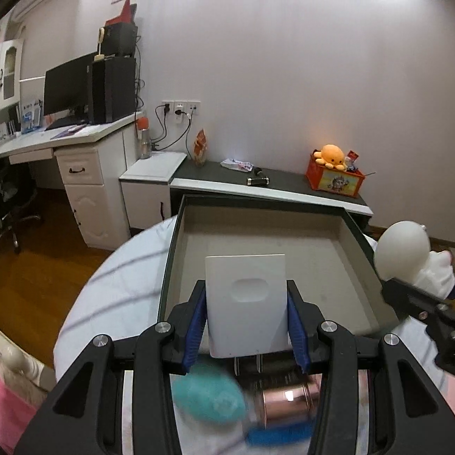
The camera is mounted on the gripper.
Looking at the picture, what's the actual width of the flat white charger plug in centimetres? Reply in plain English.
Somewhere near 4.0 centimetres.
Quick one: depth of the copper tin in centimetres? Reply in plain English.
It's about 13.7 centimetres away.
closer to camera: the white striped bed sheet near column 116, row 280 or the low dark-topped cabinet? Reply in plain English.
The white striped bed sheet is closer to the camera.
